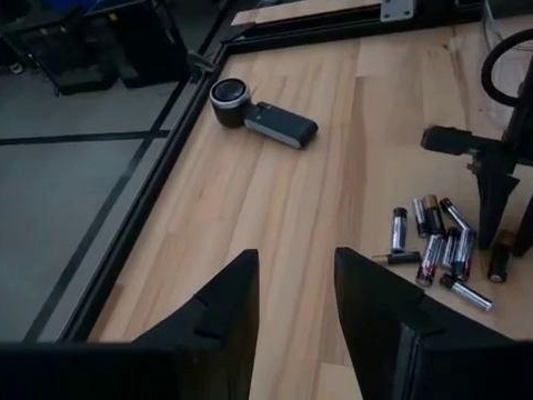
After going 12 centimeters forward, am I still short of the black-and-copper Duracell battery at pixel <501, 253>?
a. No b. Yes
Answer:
b. Yes
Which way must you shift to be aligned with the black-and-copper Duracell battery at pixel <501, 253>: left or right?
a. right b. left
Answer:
a. right
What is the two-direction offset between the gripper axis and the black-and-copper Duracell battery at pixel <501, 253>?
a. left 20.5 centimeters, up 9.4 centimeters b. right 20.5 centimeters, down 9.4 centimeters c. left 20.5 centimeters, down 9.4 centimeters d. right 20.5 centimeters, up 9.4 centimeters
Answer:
b. right 20.5 centimeters, down 9.4 centimeters
